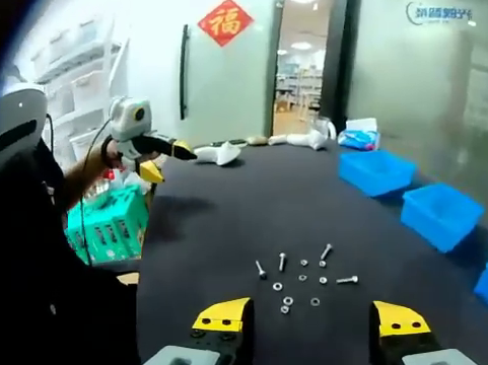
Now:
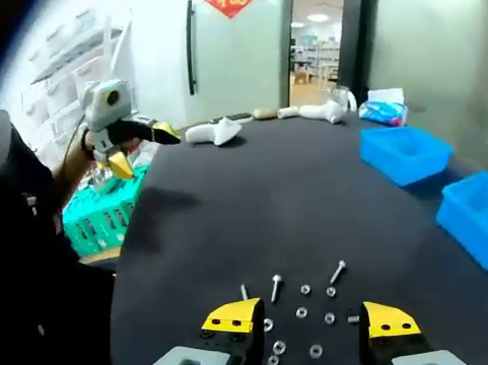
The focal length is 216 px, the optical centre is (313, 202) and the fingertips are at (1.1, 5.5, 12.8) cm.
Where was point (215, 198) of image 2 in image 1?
[220, 208]
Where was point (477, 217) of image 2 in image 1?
[435, 216]
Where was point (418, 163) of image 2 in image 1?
[387, 178]
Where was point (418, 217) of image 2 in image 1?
[386, 219]
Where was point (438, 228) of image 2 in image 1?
[403, 226]
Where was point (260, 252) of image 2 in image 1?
[257, 253]
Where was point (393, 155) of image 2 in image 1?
[366, 173]
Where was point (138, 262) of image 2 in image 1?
[159, 256]
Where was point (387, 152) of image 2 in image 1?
[360, 170]
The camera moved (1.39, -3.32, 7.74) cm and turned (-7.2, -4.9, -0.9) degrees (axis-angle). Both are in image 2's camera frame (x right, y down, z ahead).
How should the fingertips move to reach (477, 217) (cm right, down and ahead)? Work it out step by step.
In image 1: (435, 216)
Lens distortion: too large to triangulate
Estimated depth ~ 20.1 cm
Right of the camera ~ 19.4 cm
Down from the camera ~ 1.8 cm
From the fingertips = (right, down, depth) - fingertips = (19.4, 1.8, 20.1) - (1.1, 5.5, 12.8) = (18.3, -3.7, 7.3) cm
Would closing now pinch that exact spot? no
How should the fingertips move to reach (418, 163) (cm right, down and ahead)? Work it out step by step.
In image 1: (387, 178)
Lens distortion: too large to triangulate
Estimated depth ~ 31.0 cm
Right of the camera ~ 16.6 cm
Down from the camera ~ -6.1 cm
From the fingertips = (right, down, depth) - fingertips = (16.6, -6.1, 31.0) - (1.1, 5.5, 12.8) = (15.5, -11.6, 18.2) cm
Would closing now pinch that exact spot? no
